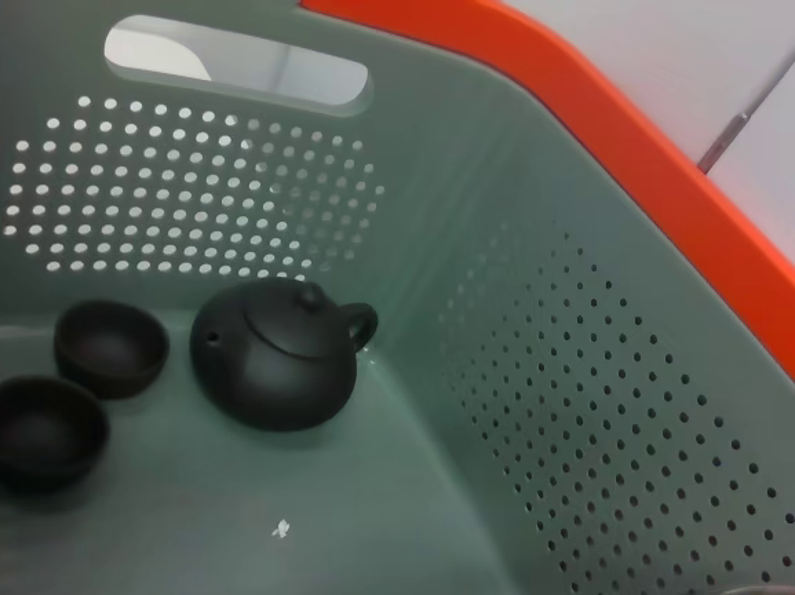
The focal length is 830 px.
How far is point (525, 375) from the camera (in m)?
0.39
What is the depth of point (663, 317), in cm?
32.6
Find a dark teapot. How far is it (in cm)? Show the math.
Position in the image: (279, 354)
Edge pixels: (193, 323), (355, 381)
Size in the image = sqrt((355 - 193)**2 + (381 - 323)**2) = 172 px
Real size ~ 8.1 cm
Depth = focal length * real size / size in the image = 830 * 8.1 / 172 = 39.1 cm
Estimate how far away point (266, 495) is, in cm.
37.8
